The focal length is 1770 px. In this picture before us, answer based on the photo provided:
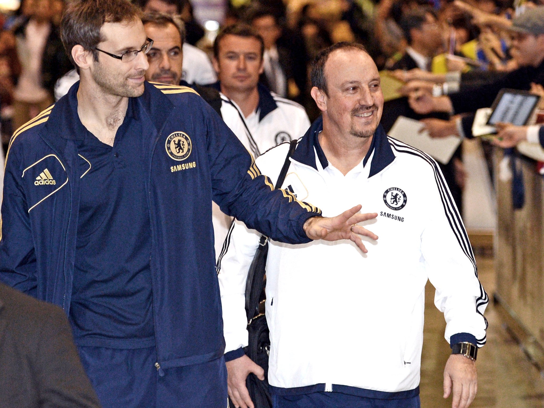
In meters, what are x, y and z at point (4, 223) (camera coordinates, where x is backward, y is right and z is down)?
(-6.71, -1.02, 0.08)

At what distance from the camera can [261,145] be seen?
38.6 feet

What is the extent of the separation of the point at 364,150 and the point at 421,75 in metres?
7.97

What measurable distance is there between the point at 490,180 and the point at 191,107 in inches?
735

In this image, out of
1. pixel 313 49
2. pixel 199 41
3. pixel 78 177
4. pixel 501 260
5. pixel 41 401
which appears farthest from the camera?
pixel 313 49

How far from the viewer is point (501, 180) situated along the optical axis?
1666 cm

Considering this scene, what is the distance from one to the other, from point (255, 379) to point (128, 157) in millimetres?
1602

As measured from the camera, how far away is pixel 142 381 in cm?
666

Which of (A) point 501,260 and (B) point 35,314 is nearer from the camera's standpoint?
(B) point 35,314

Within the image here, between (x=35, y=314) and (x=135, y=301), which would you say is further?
(x=135, y=301)

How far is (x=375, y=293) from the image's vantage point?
7.19m

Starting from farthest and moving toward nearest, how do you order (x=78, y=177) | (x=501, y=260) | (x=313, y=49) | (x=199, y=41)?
(x=313, y=49), (x=199, y=41), (x=501, y=260), (x=78, y=177)

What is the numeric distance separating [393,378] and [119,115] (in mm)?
1531

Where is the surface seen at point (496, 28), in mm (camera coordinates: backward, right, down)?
(-16312, 2074, -1623)

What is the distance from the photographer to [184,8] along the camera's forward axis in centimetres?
1439

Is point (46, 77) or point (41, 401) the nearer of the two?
point (41, 401)

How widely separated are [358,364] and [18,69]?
17.0m

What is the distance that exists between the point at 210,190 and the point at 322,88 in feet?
4.14

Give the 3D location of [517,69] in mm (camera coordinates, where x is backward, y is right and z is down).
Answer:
(-14320, 1989, -1089)

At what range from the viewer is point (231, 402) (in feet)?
27.3

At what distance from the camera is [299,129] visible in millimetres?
11945

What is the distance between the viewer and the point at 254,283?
7.80m

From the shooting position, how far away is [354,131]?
24.5ft
